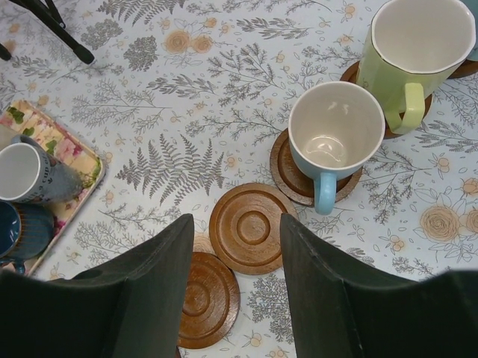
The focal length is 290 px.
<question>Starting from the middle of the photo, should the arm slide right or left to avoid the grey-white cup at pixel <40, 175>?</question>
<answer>right</answer>
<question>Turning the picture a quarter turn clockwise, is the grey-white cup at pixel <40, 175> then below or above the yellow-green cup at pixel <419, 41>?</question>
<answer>above</answer>
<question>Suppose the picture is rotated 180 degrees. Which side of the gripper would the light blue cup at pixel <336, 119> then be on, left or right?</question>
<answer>left</answer>
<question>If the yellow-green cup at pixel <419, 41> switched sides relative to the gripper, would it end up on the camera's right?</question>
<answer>no</answer>
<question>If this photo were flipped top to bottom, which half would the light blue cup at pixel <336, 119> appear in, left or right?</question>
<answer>right</answer>
